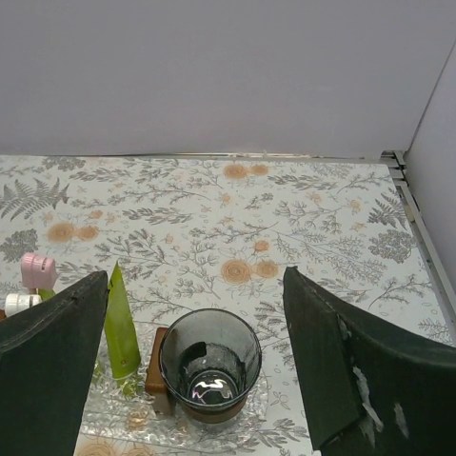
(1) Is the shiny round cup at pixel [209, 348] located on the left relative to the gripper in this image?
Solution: No.
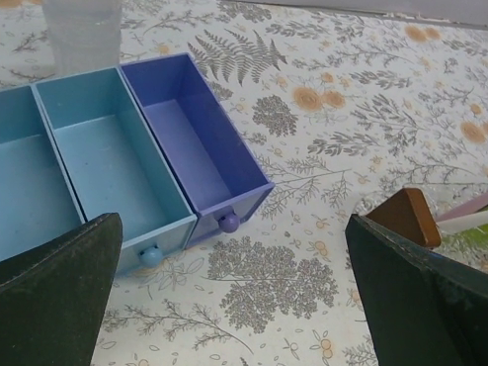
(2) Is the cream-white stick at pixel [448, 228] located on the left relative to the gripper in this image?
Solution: No.
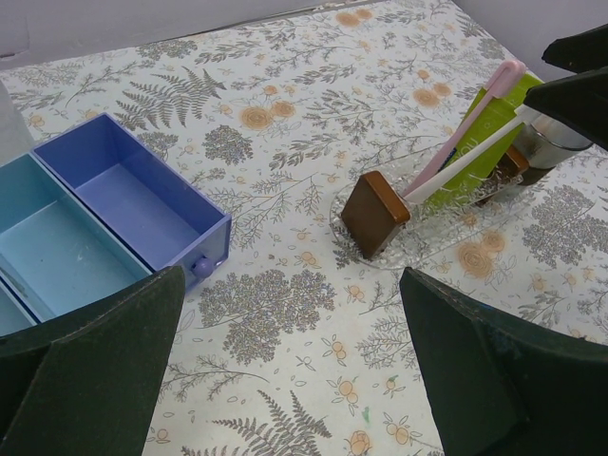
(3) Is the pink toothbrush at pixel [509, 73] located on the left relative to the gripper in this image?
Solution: No.
